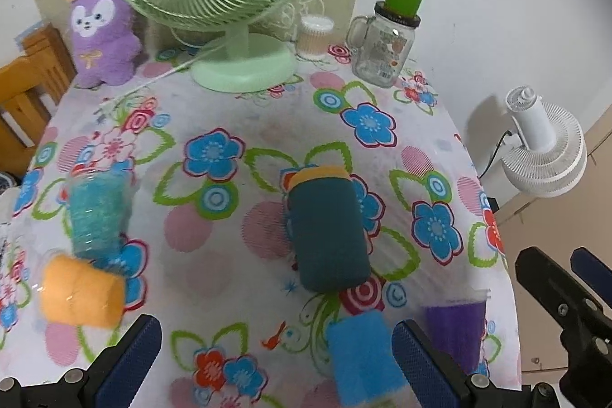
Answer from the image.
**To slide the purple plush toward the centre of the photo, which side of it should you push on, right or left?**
Left

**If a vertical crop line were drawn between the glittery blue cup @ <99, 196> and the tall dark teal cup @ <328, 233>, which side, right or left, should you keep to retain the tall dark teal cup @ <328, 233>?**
Right

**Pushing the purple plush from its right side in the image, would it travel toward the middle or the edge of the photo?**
The edge

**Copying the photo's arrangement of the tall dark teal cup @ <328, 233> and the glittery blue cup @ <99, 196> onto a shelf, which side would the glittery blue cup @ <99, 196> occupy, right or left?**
Left

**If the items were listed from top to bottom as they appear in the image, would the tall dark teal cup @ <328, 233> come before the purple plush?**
No

